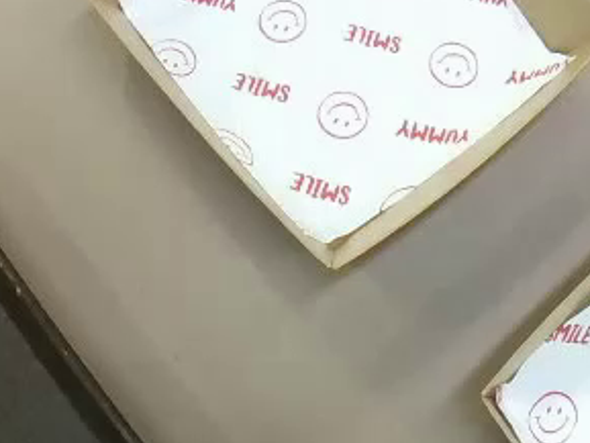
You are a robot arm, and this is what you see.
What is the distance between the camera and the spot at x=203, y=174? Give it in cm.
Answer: 25.7 cm
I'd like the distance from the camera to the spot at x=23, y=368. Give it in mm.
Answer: 242 mm
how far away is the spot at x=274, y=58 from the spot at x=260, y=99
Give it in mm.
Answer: 17 mm
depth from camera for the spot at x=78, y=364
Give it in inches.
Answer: 8.9 in
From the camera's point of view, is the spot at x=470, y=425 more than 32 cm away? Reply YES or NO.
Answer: NO
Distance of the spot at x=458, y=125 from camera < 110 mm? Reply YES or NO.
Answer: NO
